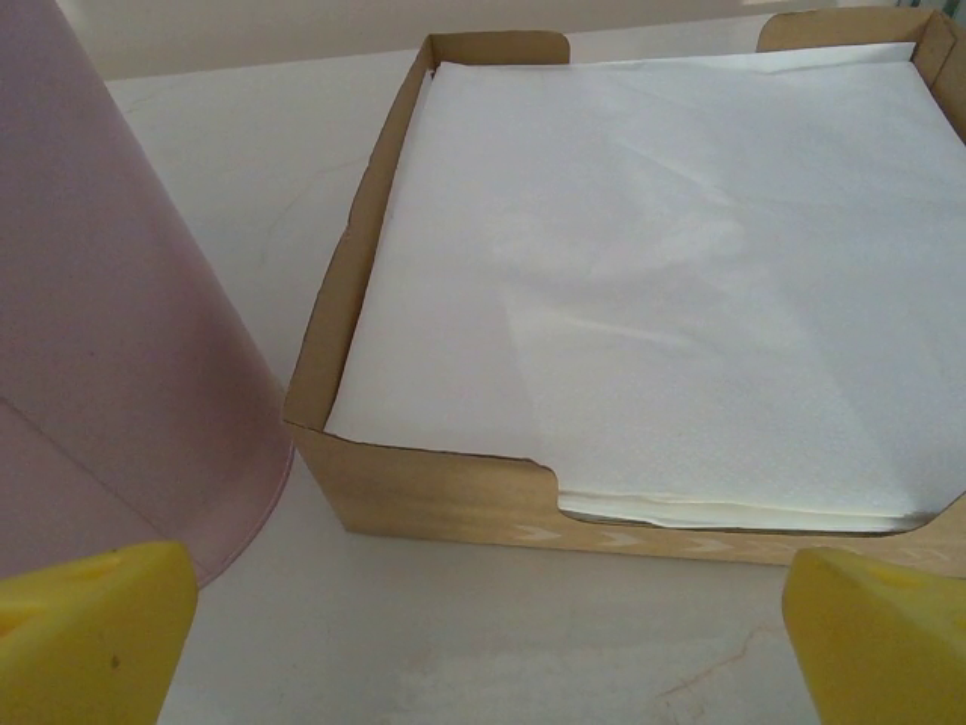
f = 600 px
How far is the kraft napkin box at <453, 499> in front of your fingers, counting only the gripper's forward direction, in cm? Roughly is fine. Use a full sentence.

Depth-wise, along the approach, the kraft napkin box at <453, 499> lies in front of the fingers by 4 centimetres.

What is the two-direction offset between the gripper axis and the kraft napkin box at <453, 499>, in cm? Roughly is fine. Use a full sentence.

The in-plane displacement from the gripper axis to the kraft napkin box at <453, 499> amounts to 1 centimetre left and 2 centimetres down.

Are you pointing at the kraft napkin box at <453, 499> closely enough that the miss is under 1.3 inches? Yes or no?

yes

